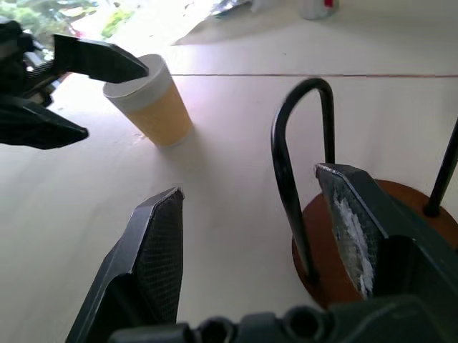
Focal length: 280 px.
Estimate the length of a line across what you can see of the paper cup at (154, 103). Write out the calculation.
Actual span: about 8.4 cm
Opposite edges: (136, 80), (182, 140)
Span in the image = sqrt((182 - 136)^2 + (140 - 80)^2) = 76 px
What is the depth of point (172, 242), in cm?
8.4
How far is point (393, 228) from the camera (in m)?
0.061
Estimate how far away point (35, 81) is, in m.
0.216
